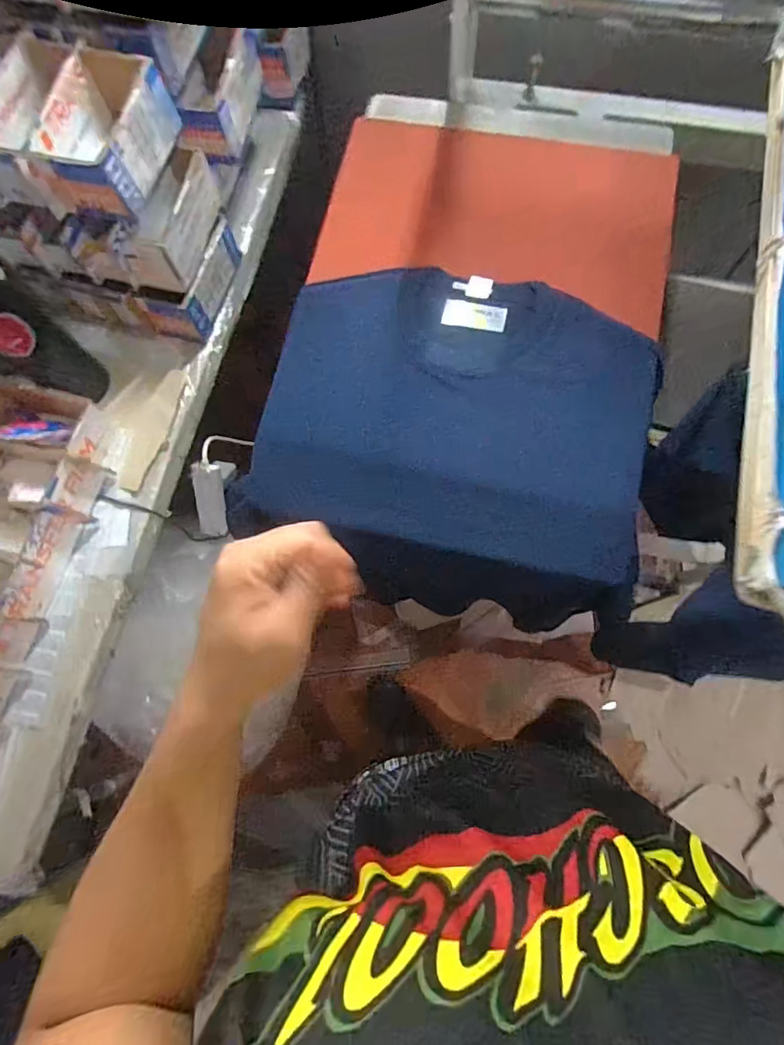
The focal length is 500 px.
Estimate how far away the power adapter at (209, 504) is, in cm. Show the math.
Endpoints: (204, 463), (217, 538)
Actual size ≈ 12.0 cm
Size in the image = √((217 - 204)² + (538 - 463)²) = 76 px
Depth = focal length × actual size / size in the image = 500 × 12.0 / 76 = 78.9 cm
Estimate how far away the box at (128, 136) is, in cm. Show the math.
Endpoints: (141, 57), (76, 209)
Actual size ≈ 18.7 cm
Size in the image = √((141 - 76)² + (209 - 57)²) = 165 px
Depth = focal length × actual size / size in the image = 500 × 18.7 / 165 = 56.7 cm
